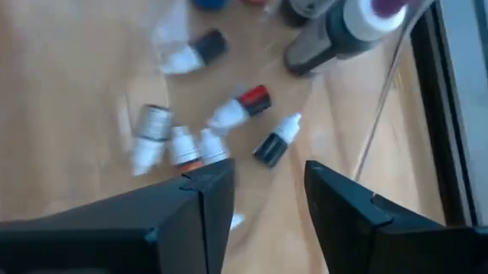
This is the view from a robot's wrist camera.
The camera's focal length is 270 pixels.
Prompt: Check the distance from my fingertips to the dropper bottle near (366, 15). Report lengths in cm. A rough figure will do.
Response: ~9 cm

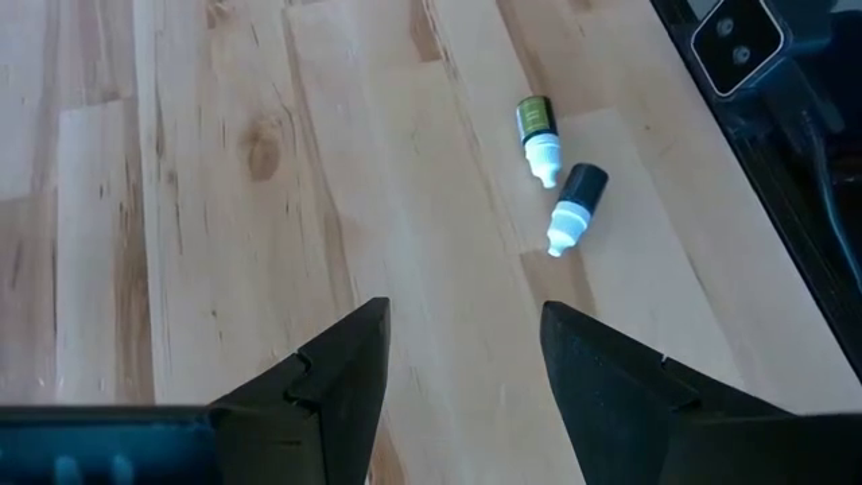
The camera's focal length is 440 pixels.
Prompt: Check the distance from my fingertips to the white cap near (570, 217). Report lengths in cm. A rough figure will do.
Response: ~12 cm

